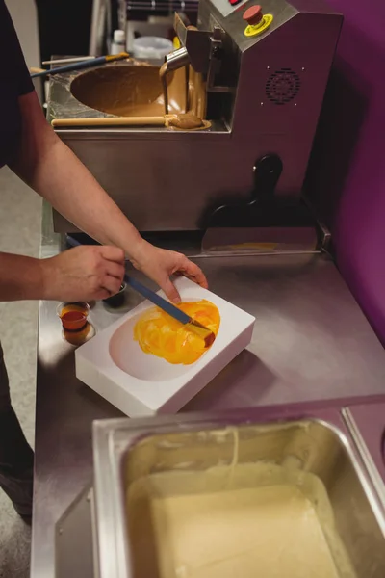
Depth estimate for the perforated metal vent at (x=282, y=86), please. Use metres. 1.341 metres
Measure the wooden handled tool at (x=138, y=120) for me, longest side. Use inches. 10.6 inches
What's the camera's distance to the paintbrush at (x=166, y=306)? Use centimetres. 123.9 centimetres
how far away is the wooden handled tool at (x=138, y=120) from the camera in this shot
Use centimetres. 135.7 centimetres
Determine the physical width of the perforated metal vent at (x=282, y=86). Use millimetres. 62 millimetres
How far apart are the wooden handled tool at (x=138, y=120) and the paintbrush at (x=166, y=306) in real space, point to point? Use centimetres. 33.7 centimetres
